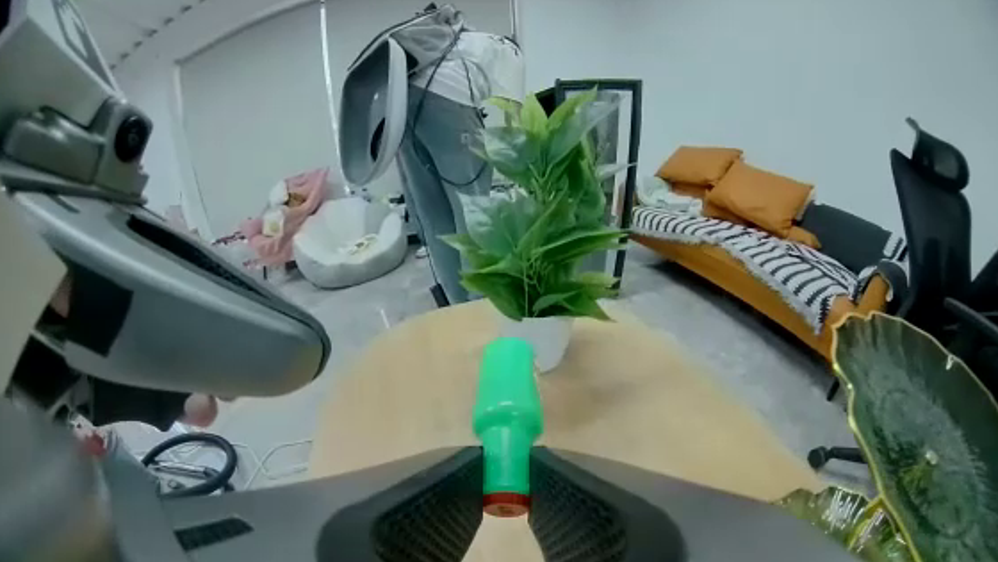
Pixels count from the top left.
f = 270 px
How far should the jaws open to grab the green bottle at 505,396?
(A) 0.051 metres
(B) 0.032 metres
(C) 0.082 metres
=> (B) 0.032 metres
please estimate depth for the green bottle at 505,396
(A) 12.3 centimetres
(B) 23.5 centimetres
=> (A) 12.3 centimetres
